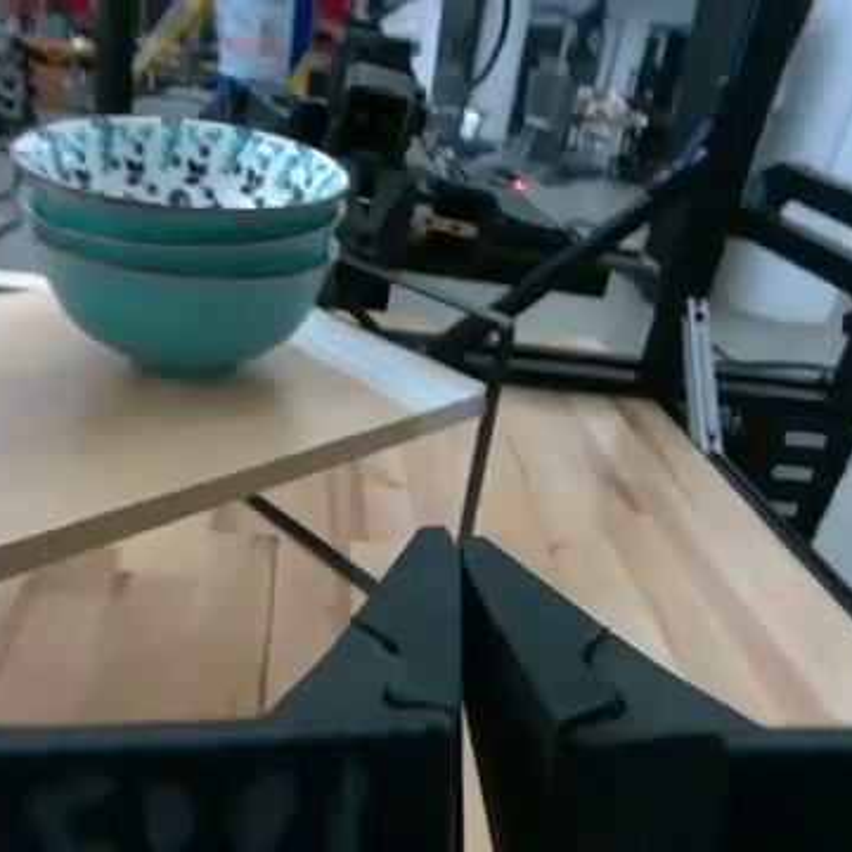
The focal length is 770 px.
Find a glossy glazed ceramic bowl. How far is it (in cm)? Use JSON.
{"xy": [285, 256], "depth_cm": 26.7}
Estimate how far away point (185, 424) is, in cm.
26.1
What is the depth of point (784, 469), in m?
0.81
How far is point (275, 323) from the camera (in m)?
0.28
